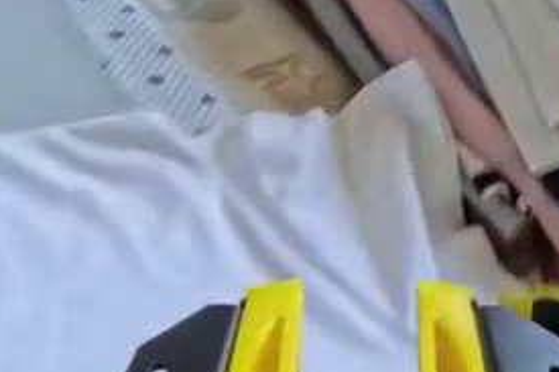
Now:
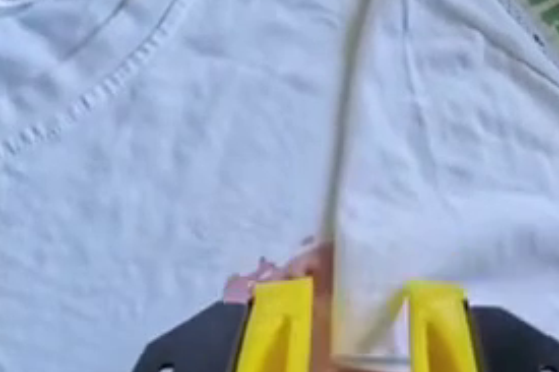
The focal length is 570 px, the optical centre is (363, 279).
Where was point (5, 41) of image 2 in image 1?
out of view
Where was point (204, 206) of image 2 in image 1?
out of view
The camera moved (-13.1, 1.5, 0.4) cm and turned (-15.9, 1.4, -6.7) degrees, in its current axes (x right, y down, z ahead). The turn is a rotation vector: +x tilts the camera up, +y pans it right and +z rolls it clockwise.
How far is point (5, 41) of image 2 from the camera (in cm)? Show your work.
Same point in image 1: out of view, so can't triangulate
Depth by eye ≈ 16.4 cm
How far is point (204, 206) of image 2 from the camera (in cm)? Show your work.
Same point in image 1: out of view, so can't triangulate
Depth by eye ≈ 17.9 cm
